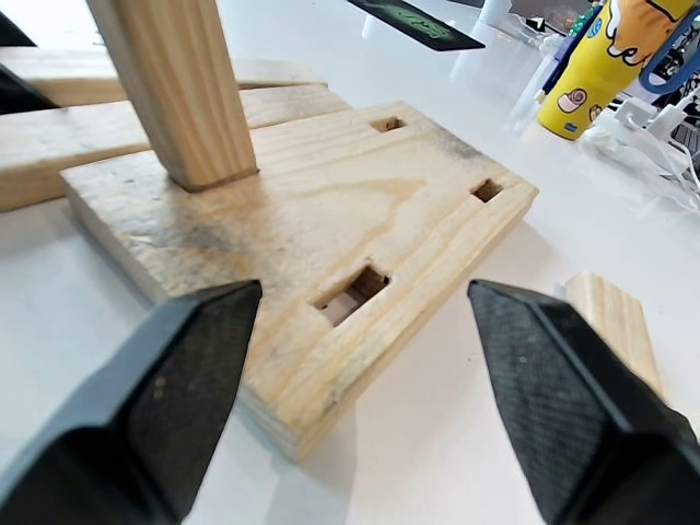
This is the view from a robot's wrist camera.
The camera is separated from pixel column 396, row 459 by 119 mm.
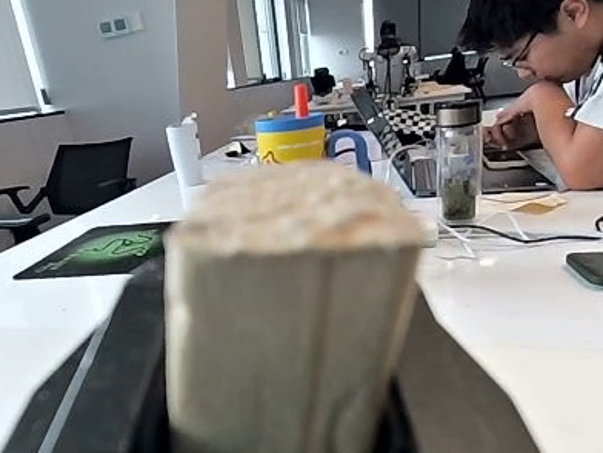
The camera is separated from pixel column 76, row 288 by 562 mm.
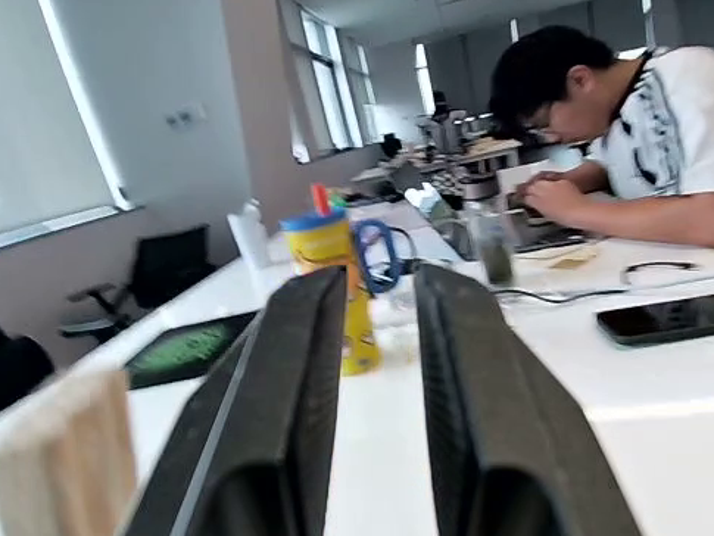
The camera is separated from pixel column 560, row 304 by 611 mm.
